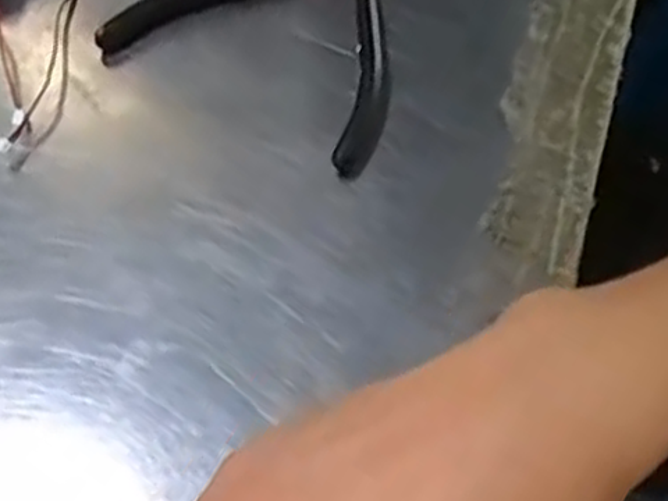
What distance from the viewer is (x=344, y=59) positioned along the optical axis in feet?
1.411

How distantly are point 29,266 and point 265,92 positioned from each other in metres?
0.124

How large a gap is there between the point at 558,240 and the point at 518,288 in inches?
1.09

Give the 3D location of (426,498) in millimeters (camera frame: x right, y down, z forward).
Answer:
(19, 52, 205)

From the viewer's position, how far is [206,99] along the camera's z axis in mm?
418

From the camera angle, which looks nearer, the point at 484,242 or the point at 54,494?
the point at 54,494

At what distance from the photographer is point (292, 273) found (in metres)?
0.368

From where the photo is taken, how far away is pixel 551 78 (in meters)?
0.427

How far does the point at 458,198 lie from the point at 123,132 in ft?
0.464

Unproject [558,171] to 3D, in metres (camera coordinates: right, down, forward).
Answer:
(0.089, -0.031, 0.396)

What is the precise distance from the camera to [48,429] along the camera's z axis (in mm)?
334

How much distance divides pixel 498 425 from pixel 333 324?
145 millimetres

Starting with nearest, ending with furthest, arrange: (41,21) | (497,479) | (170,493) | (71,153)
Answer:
(497,479), (170,493), (71,153), (41,21)

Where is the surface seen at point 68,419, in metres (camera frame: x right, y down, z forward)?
(-0.092, 0.059, 0.335)

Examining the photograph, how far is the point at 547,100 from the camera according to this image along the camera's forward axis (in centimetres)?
42.0

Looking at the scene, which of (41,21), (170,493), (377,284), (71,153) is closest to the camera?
(170,493)

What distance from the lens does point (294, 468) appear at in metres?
0.217

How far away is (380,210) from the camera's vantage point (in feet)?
1.258

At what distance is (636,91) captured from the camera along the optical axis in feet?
3.822

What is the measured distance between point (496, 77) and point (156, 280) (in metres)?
0.172

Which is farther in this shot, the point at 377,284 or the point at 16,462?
the point at 377,284

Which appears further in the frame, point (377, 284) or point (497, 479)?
point (377, 284)

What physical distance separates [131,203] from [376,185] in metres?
0.098
